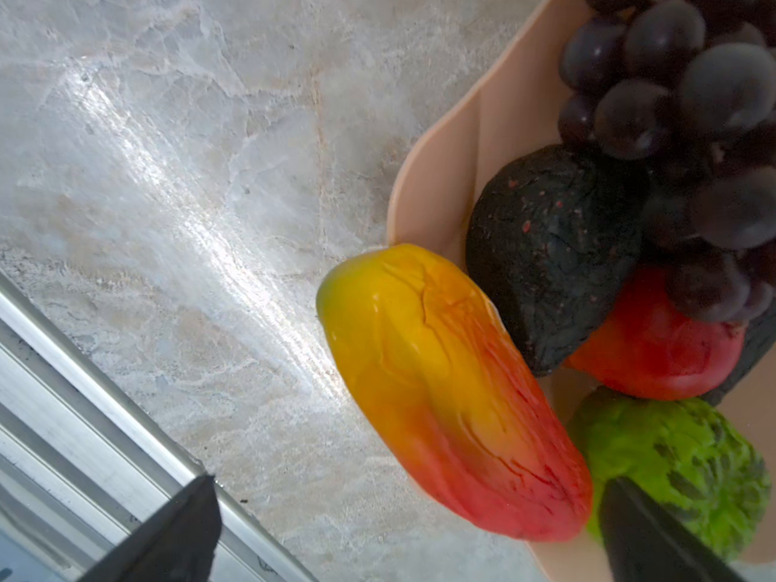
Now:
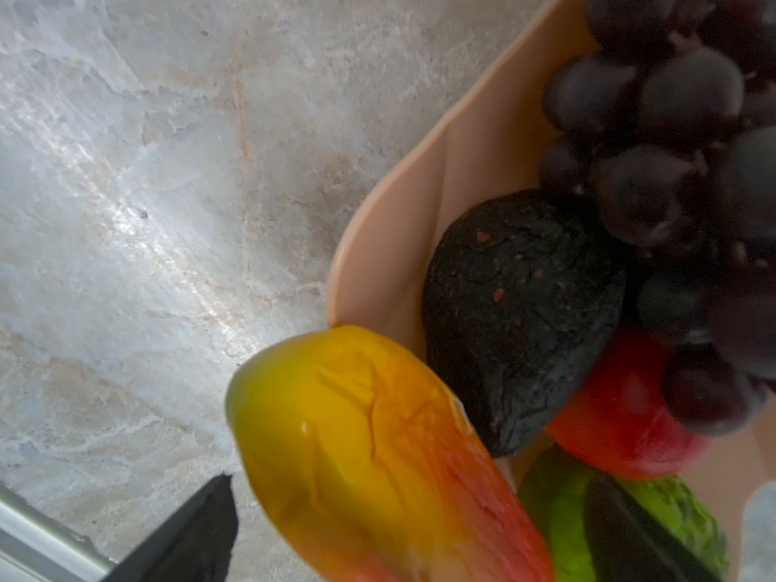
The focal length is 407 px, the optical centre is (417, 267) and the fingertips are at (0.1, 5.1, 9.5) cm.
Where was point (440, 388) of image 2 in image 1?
[477, 291]
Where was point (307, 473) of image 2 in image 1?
[377, 338]
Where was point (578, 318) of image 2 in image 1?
[595, 242]
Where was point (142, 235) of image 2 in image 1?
[246, 207]
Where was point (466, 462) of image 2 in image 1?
[500, 350]
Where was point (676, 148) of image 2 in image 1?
[655, 77]
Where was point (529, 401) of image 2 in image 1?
[558, 319]
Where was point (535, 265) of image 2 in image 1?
[555, 197]
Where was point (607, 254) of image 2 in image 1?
[621, 188]
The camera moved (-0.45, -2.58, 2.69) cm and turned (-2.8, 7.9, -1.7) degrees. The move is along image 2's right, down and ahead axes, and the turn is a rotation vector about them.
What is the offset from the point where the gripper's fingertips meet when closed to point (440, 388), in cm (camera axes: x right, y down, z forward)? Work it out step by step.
Same point in image 1: (477, 291)
Lens distortion: small
With the camera's turn undone = (477, 291) rotated by (2.8, -7.9, 1.7) degrees = (420, 272)
Parallax in y = 272 − 388 = -116 px
Pixels from centre = 272 − 267 = 5 px
Depth = (focal length × move down − pixels from centre × move ahead) ÷ parallax = (407 × (-2.58) − 5 × 2.69) ÷ (-116) = (-1050.06 − 13.45) ÷ (-116) = -1063.51 ÷ (-116) = 9.2 cm
Right of the camera ≈ 0.5 cm
Down from the camera ≈ 2.5 cm
Offset = (right, down, depth) − fingertips = (0.5, 2.5, 9.2) − (0.1, 5.1, 9.5) = (0.4, -2.6, -0.3) cm
Is that point where the fingertips would close? no
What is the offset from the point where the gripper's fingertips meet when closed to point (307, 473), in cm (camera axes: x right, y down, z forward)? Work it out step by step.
Same point in image 1: (377, 338)
Lens distortion: small
With the camera's turn undone = (377, 338) rotated by (2.8, -7.9, 1.7) degrees = (318, 317)
Parallax in y = 317 − 473 = -156 px
Pixels from centre = 317 − 267 = 50 px
Depth = (focal length × move down − pixels from centre × move ahead) ÷ parallax = (407 × (-2.58) − 50 × 2.69) ÷ (-156) = (-1050.06 − 134.5) ÷ (-156) = -1184.56 ÷ (-156) = 7.6 cm
Right of the camera ≈ -2.0 cm
Down from the camera ≈ 3.6 cm
Offset = (right, down, depth) − fingertips = (-2.0, 3.6, 7.6) − (0.1, 5.1, 9.5) = (-2.1, -1.5, -1.9) cm
Is that point where the fingertips would close? no
